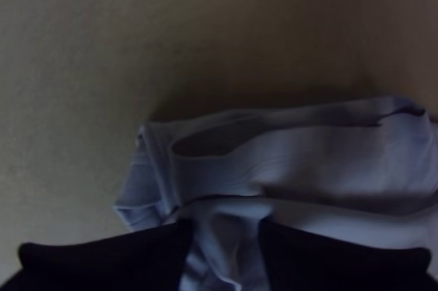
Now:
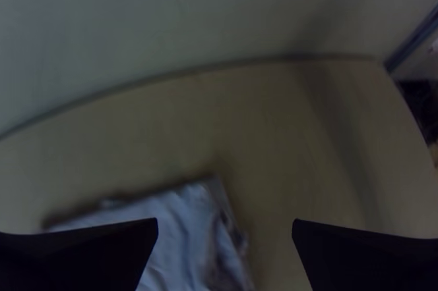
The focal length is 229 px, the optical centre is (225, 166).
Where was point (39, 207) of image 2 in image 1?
[150, 106]
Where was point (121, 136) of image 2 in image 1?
[365, 14]
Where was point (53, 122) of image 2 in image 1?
out of view
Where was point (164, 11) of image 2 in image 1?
out of view
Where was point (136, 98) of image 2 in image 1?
out of view
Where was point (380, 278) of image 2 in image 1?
on the gripper
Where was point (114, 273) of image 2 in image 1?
on the gripper
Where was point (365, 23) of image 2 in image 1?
out of view
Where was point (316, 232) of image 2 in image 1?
on the gripper
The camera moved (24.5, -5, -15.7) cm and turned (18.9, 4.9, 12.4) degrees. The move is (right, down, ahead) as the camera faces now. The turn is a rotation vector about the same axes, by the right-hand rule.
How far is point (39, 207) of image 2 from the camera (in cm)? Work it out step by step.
Match in image 1: (150, 106)
Lens distortion: too large to triangulate
Depth: about 27.0 cm
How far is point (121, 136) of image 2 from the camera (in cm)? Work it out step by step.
Match in image 1: (365, 14)
Lens distortion: too large to triangulate
Depth: about 33.5 cm
